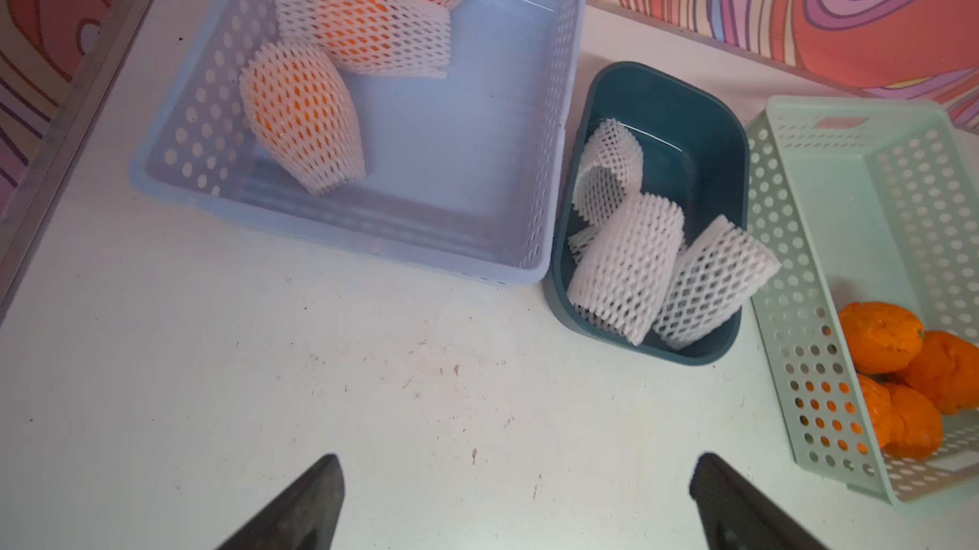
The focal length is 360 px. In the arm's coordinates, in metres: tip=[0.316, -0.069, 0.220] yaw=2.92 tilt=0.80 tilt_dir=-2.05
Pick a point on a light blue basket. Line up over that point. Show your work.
Light blue basket: pixel (452, 204)
Spot straight below the gripper: (451, 419)
Gap right in the image: about -0.008 m
Gap up in the image: about 0.171 m
Image right, in the arm's axes = (cos(yaw), sin(yaw)) = (cos(2.92), sin(2.92)) = (-0.976, 0.220)
Image up, in the arm's axes = (-sin(yaw), cos(yaw)) = (-0.220, -0.976)
Move = gap right * image right + gap up * image up = -0.008 * (-0.976, 0.220) + 0.171 * (-0.220, -0.976) = (-0.030, -0.169) m
New position = tip + move = (0.316, -0.069) + (-0.030, -0.169) = (0.286, -0.238) m
Distance to move = sqrt((-0.030)^2 + (-0.169)^2) = 0.172 m
Lined up already (within 0.02 m)? 0.172 >= 0.02, so no
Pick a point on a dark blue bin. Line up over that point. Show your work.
Dark blue bin: pixel (689, 132)
Spot straight below the gripper: (451, 419)
Gap right in the image: about 0.229 m
Gap up in the image: about 0.260 m
Image right, in the arm's axes = (cos(yaw), sin(yaw)) = (cos(2.92), sin(2.92)) = (-0.976, 0.220)
Image up, in the arm's axes = (-sin(yaw), cos(yaw)) = (-0.220, -0.976)
Move = gap right * image right + gap up * image up = 0.229 * (-0.976, 0.220) + 0.260 * (-0.220, -0.976) = (-0.281, -0.203) m
New position = tip + move = (0.316, -0.069) + (-0.281, -0.203) = (0.035, -0.272) m
Distance to move = sqrt((-0.281)^2 + (-0.203)^2) = 0.347 m
Lined up already (within 0.02 m)? 0.347 >= 0.02, so no
